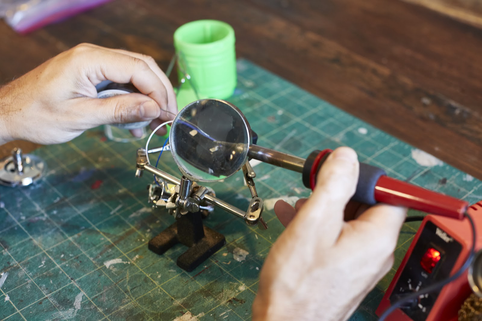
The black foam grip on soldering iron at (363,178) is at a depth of 19.2 inches.
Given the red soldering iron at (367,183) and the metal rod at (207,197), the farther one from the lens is the metal rod.
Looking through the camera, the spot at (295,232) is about 18.4 inches away.
